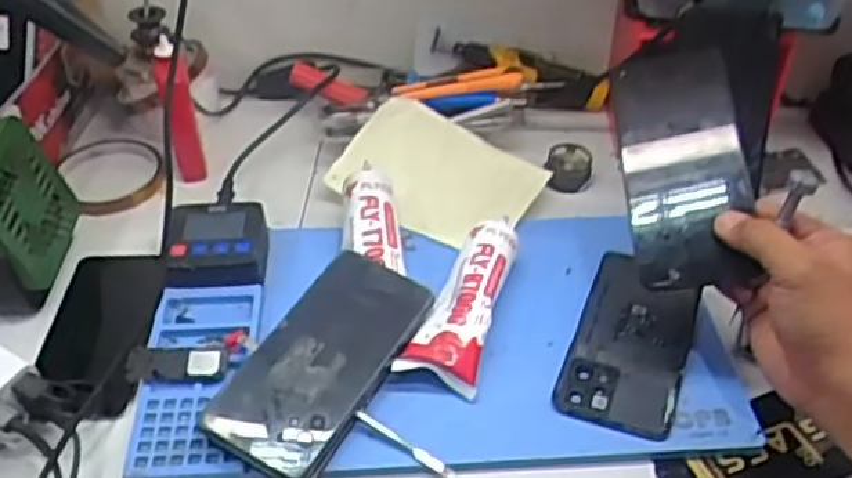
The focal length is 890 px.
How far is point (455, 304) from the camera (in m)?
0.59
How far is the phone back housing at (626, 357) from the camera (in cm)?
60.2
